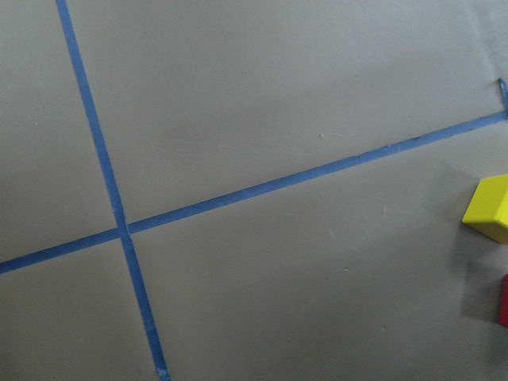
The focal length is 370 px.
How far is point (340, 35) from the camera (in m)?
0.374
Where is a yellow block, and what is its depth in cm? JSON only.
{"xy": [486, 216], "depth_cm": 32.5}
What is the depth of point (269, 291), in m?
0.345
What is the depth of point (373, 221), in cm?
35.6
